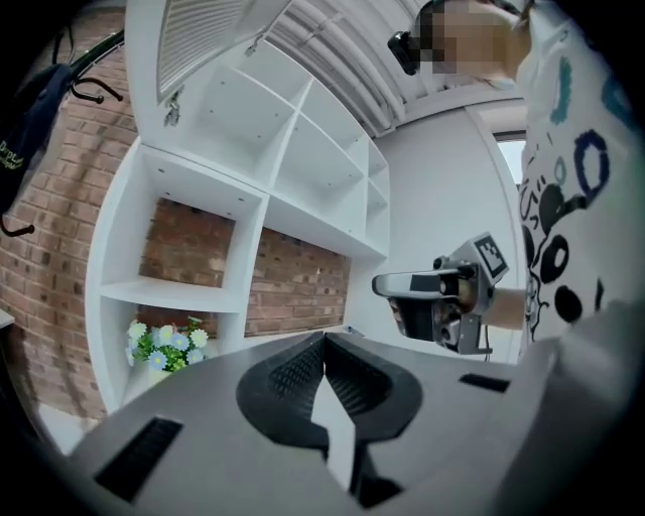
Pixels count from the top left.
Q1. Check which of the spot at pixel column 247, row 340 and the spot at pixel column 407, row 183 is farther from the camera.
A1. The more distant is the spot at pixel column 407, row 183.

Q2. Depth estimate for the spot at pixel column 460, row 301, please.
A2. About 0.153 m.

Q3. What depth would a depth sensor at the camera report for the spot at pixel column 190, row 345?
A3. It's roughly 0.227 m from the lens.

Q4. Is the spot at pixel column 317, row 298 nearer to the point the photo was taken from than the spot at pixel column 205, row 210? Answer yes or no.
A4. No

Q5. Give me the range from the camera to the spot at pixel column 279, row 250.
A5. Approximately 0.678 m.

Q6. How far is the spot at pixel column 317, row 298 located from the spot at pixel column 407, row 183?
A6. Roughly 1.172 m.

